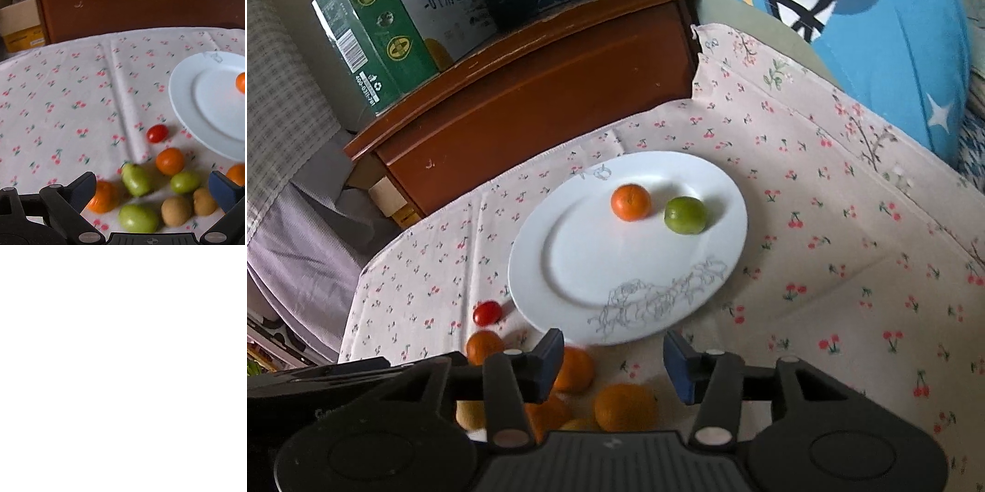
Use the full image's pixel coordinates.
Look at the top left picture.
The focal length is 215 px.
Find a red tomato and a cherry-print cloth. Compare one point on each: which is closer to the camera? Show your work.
Red tomato: at (157, 133), depth ≈ 23.3 cm
Cherry-print cloth: at (43, 103), depth ≈ 26.5 cm
Compare the depths: 23.3 < 26.5
Closer: red tomato
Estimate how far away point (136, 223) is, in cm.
16.7
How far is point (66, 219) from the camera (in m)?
0.070
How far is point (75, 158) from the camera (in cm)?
22.1
